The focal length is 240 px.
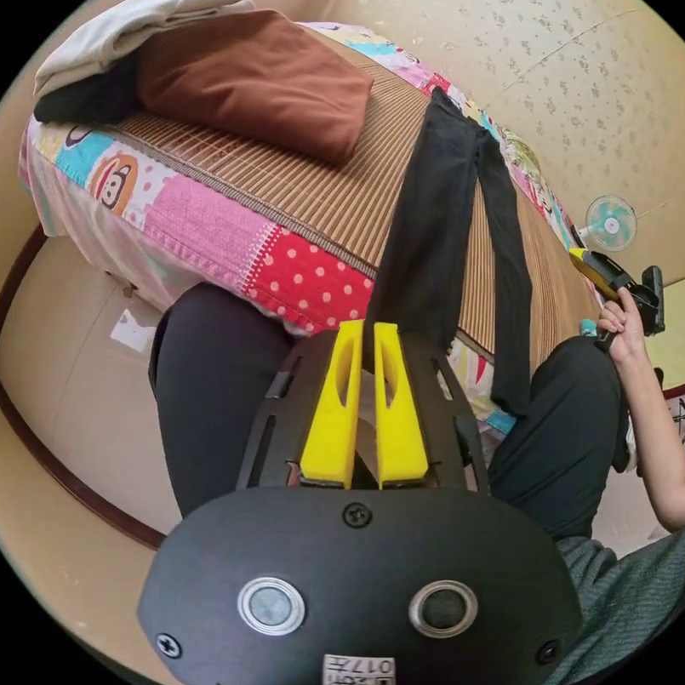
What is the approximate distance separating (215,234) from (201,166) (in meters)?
0.09

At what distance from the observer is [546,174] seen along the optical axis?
3.006 feet

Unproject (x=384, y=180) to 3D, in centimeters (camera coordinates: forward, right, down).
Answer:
(28.5, 5.4, -22.5)

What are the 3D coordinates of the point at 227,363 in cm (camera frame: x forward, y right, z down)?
(19.5, -9.9, 1.9)

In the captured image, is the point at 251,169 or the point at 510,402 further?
the point at 510,402

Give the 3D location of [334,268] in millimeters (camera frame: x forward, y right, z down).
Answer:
(224, -8, -70)

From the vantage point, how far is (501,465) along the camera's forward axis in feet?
1.05

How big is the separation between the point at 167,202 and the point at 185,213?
2.6cm

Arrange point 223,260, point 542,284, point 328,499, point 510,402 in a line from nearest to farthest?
point 328,499, point 223,260, point 510,402, point 542,284

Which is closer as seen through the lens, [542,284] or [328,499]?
[328,499]

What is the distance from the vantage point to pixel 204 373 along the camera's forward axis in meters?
0.19

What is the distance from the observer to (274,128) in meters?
0.20

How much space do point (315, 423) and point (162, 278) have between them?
29.5 cm

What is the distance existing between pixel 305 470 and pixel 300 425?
0.01 metres

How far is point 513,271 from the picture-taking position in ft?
1.22

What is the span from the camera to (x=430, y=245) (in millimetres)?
288

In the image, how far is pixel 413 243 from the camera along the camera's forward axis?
0.28 m

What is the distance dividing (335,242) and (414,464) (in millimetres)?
209

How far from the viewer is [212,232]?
19.2 cm

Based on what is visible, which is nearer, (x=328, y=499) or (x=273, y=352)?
(x=328, y=499)

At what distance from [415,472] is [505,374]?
0.32m

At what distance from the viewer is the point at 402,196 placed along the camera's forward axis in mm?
274

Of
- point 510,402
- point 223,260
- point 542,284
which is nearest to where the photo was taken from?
point 223,260
